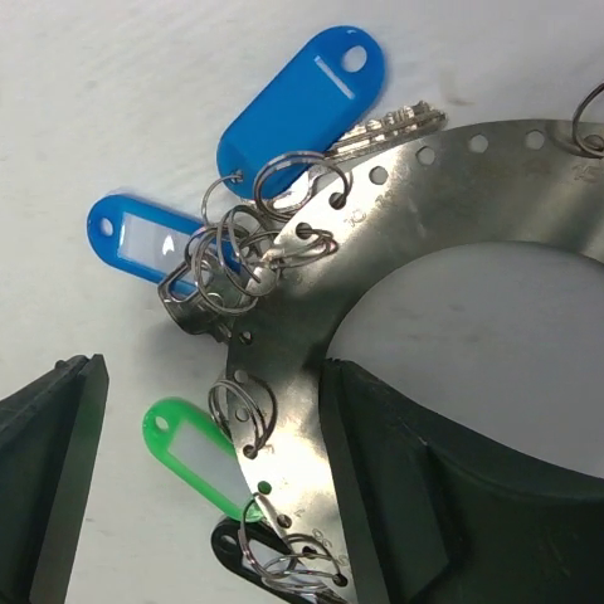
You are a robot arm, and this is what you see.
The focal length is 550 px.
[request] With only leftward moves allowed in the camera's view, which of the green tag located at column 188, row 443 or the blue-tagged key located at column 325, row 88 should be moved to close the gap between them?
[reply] the blue-tagged key
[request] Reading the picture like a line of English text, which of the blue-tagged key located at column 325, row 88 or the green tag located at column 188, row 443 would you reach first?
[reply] the green tag
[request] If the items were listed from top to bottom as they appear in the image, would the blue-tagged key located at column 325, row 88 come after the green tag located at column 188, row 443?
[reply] no
